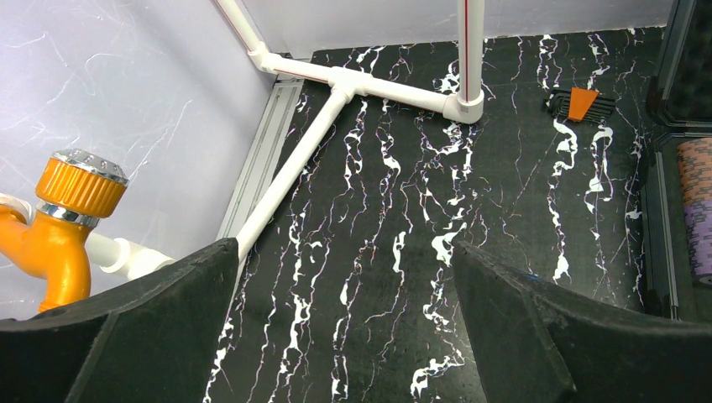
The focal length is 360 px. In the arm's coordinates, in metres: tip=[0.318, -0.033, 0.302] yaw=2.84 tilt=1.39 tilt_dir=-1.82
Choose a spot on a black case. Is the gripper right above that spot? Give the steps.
Black case: at (678, 298)
Going straight down, the gripper lands at: (412, 345)
Error right in the picture: about 0.233 m
Error up in the picture: about 0.021 m
Picture right, in the arm's axes = (cos(yaw), sin(yaw)) = (cos(2.84), sin(2.84)) = (-0.955, 0.297)
Picture up, in the arm's axes = (-sin(yaw), cos(yaw)) = (-0.297, -0.955)
Move = error right * picture right + error up * picture up = 0.233 * (-0.955, 0.297) + 0.021 * (-0.297, -0.955) = (-0.229, 0.049) m
Goal = tip + move = (0.318, -0.033) + (-0.229, 0.049) = (0.089, 0.016) m
Length of the move = sqrt((-0.229)^2 + 0.049^2) = 0.234 m
Lined up (within 0.02 m)? 0.234 >= 0.02, so no
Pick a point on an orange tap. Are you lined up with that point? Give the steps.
Orange tap: at (82, 182)
Going straight down, the gripper lands at: (412, 345)
Error right in the picture: about -0.135 m
Error up in the picture: about 0.042 m
Picture right, in the arm's axes = (cos(yaw), sin(yaw)) = (cos(2.84), sin(2.84)) = (-0.955, 0.297)
Picture up, in the arm's axes = (-sin(yaw), cos(yaw)) = (-0.297, -0.955)
Move = error right * picture right + error up * picture up = -0.135 * (-0.955, 0.297) + 0.042 * (-0.297, -0.955) = (0.116, -0.080) m
Goal = tip + move = (0.318, -0.033) + (0.116, -0.080) = (0.434, -0.113) m
Length of the move = sqrt(0.116^2 + (-0.080)^2) = 0.141 m
Lined up (within 0.02 m)? 0.141 >= 0.02, so no
